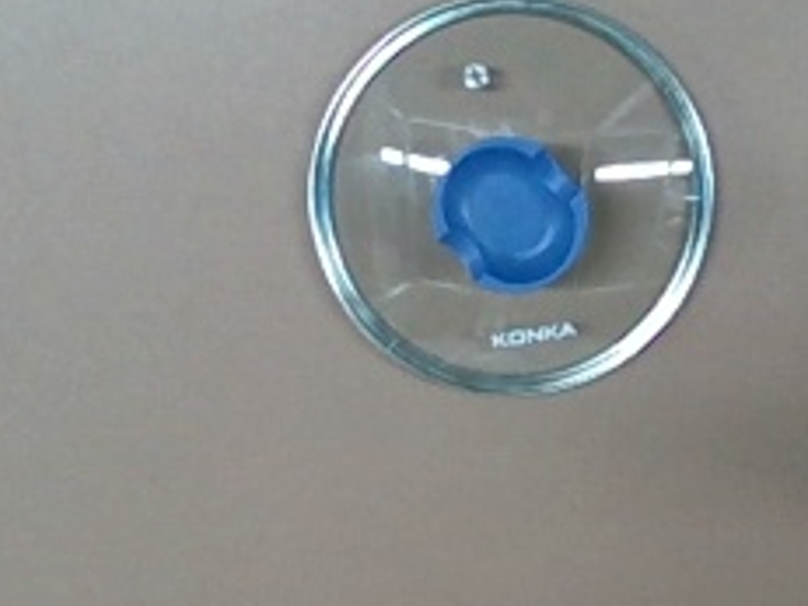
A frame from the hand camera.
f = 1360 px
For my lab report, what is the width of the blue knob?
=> 0.052 m
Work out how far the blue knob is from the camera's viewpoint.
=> 0.529 m
